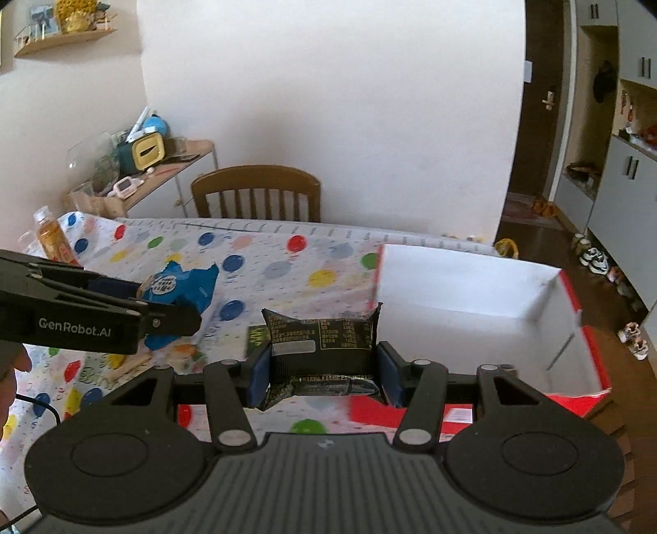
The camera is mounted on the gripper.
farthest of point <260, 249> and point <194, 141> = Point <194, 141>
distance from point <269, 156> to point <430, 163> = 66.6 cm
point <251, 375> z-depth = 9.4 cm
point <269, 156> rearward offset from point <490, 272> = 83.9 cm
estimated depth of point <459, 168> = 110.2 cm
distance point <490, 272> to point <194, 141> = 130.9 cm
